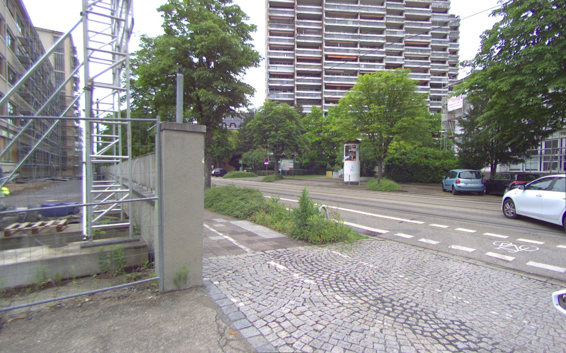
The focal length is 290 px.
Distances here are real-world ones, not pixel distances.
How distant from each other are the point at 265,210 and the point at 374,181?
1600 centimetres

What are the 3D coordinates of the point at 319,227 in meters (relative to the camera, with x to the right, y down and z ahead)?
(0.78, 1.07, 6.65)

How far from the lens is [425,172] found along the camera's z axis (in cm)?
2706

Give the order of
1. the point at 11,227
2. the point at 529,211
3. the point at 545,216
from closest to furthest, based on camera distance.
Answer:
the point at 11,227
the point at 545,216
the point at 529,211

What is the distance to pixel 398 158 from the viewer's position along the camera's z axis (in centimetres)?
2977

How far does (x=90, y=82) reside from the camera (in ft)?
13.4

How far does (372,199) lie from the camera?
14.4 meters

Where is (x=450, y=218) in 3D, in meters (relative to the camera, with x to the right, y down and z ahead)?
(5.29, 1.22, 9.29)

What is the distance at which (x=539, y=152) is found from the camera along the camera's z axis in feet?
88.5

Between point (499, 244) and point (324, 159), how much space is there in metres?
45.1

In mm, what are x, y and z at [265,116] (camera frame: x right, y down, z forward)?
(-2953, -8721, 42579)

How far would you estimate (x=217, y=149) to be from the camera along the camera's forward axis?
60879 mm

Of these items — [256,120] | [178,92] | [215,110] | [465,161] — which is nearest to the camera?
[178,92]

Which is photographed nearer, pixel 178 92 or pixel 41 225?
pixel 178 92

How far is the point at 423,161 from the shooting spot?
2719cm

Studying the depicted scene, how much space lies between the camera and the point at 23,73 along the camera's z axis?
3.76 meters

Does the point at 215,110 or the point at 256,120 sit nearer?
the point at 215,110

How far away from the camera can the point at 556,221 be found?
734cm

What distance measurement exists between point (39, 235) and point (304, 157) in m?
47.5

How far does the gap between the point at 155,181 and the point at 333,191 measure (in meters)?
15.9

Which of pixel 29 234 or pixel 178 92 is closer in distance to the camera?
pixel 178 92

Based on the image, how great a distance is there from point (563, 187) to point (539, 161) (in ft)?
84.3

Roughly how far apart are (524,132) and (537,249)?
57.2 ft
